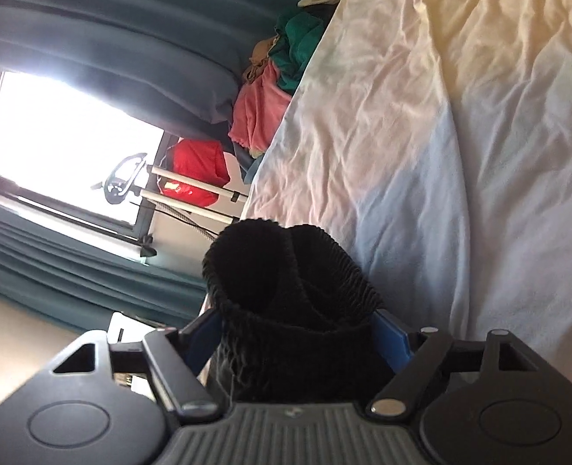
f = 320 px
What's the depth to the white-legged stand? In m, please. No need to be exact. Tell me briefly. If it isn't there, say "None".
1.4 metres from the camera.
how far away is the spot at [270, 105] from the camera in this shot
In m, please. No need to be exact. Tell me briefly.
Approximately 1.3 metres.
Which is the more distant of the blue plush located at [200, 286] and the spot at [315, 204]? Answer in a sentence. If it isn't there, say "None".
None
